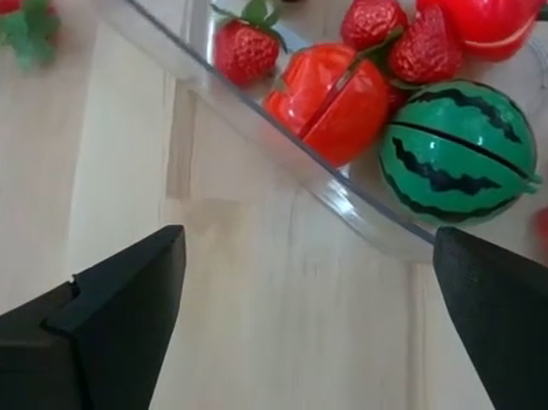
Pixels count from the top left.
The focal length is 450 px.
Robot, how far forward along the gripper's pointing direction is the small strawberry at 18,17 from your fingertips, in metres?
Approximately 0.116 m.
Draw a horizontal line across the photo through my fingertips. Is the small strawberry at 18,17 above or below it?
In the photo, the small strawberry at 18,17 is above the fingertips.
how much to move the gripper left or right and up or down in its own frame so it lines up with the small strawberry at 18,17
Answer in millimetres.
Shift 126 mm left and 51 mm up.
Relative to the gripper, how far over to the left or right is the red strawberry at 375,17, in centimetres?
About 3.8 cm right, I think.
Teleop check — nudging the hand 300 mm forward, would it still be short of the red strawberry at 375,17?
no
